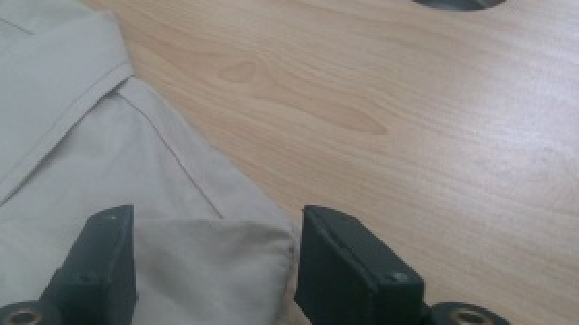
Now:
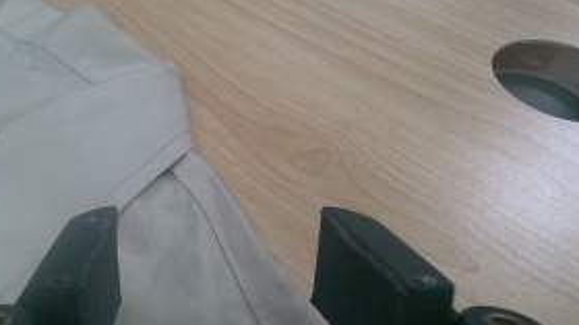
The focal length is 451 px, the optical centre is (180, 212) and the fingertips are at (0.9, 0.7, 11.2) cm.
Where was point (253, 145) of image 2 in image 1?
[187, 68]
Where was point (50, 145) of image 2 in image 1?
[9, 84]
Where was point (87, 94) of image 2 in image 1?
[39, 43]
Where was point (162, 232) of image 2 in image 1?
[113, 138]
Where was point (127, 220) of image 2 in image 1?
[80, 130]
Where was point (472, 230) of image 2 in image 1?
[380, 104]
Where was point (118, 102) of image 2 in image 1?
[64, 43]
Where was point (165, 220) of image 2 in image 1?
[115, 129]
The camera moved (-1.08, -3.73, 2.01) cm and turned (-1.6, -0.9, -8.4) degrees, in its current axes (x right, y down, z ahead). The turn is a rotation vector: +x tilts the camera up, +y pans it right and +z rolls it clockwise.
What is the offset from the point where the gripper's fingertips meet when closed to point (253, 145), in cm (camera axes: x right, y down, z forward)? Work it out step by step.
Same point in image 1: (187, 68)
Lens distortion: small
Corrected for the turn = (187, 68) rotated by (1.6, 0.9, 8.4) degrees = (216, 57)
Parallax in y = 57 - 145 = -88 px
Pixels from centre = 57 - 212 = -155 px
Depth = (focal length × move down - pixels from centre × move ahead) / parallax = (451 × (-3.73) - (-155) × 2.01) / (-88) = (-1682.23 - (-311.55)) / (-88) = -1370.68 / (-88) = 15.6 cm
Right of the camera = (x - centre x) × depth / focal length = (253 - 180) × 15.6 / 451 = 2.5 cm
Down from the camera = (y - centre y) × depth / focal length = (145 - 212) × 15.6 / 451 = -2.3 cm
From the fingertips = (right, down, depth) - fingertips = (2.5, -2.3, 15.6) - (0.9, 0.7, 11.2) = (1.6, -3.0, 4.4) cm
Between the fingers? no
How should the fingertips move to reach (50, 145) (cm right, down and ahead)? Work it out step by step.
Same point in image 1: (9, 84)
Lens distortion: small
Corrected for the turn = (9, 84) rotated by (1.6, 0.9, 8.4) degrees = (37, 48)
Parallax in y = 48 - 145 = -97 px
Pixels from centre = 48 - 212 = -164 px
Depth = (focal length × move down - pixels from centre × move ahead) / parallax = (451 × (-3.73) - (-164) × 2.01) / (-97) = (-1682.23 - (-329.64)) / (-97) = -1352.59 / (-97) = 13.9 cm
Right of the camera = (x - centre x) × depth / focal length = (50 - 180) × 13.9 / 451 = -4.0 cm
Down from the camera = (y - centre y) × depth / focal length = (145 - 212) × 13.9 / 451 = -2.1 cm
From the fingertips = (right, down, depth) - fingertips = (-4.0, -2.1, 13.9) - (0.9, 0.7, 11.2) = (-4.9, -2.8, 2.7) cm
Between the fingers? no
